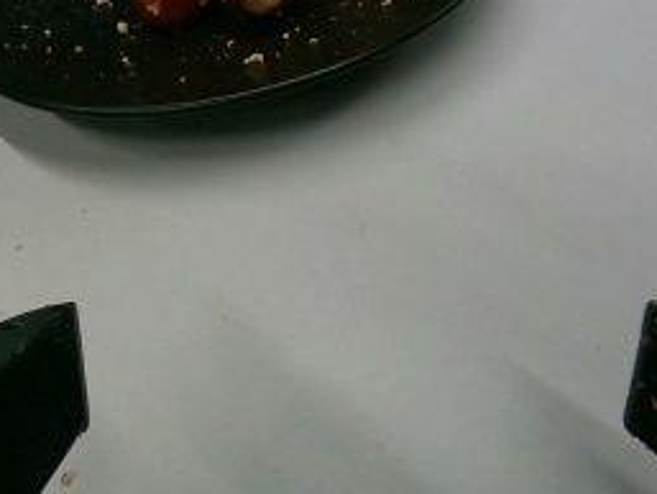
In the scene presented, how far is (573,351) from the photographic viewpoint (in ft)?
0.39

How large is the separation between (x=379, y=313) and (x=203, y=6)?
13.4 cm

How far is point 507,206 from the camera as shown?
0.481ft

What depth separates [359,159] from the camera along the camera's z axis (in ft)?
0.53

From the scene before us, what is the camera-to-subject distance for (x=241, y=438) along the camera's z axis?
0.12 metres

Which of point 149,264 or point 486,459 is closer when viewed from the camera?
point 486,459

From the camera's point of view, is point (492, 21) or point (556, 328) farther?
point (492, 21)

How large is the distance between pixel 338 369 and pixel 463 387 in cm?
2.7

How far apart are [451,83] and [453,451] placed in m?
0.12

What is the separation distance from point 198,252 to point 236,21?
9.4 centimetres

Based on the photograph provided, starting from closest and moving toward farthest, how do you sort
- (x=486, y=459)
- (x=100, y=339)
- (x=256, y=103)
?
(x=486, y=459) → (x=100, y=339) → (x=256, y=103)

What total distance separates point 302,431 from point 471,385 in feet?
0.12

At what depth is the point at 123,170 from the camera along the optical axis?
0.560ft

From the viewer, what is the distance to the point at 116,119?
0.612ft

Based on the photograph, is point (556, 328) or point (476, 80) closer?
point (556, 328)

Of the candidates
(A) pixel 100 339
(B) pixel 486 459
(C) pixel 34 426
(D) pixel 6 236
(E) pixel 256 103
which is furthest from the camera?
(E) pixel 256 103

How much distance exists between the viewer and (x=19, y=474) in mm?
68

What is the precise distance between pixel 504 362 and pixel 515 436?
16mm

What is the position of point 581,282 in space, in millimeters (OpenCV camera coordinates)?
(58, 8, 130)

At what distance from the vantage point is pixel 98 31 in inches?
7.87

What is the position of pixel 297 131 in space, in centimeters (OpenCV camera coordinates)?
(-1.0, -3.5, 17.2)

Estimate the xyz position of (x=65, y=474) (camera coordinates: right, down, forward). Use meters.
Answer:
(-0.056, 0.049, 0.114)

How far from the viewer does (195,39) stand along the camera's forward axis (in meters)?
0.19
